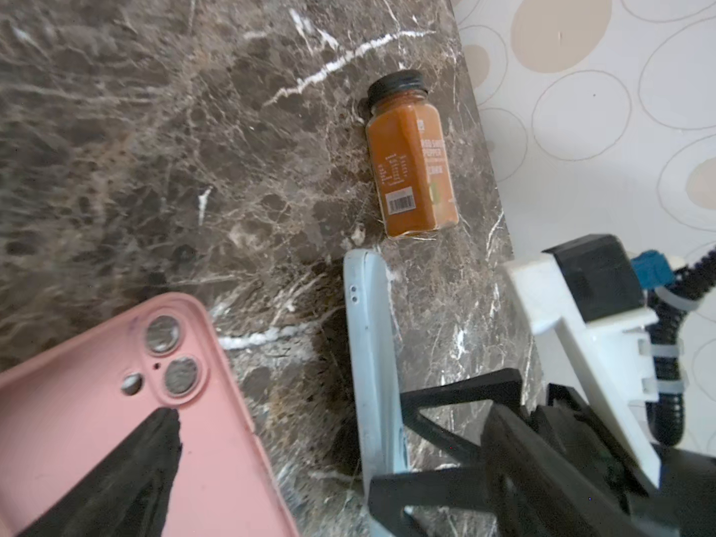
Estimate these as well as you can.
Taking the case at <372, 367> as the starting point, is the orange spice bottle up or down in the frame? up
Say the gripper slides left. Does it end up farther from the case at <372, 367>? Yep
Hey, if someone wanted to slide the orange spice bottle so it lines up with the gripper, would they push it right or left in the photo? left
